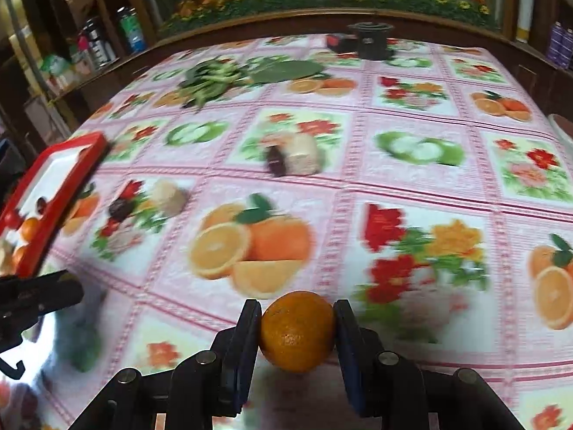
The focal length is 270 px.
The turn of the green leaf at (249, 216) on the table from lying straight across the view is 6°.
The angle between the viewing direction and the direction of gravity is 40°.
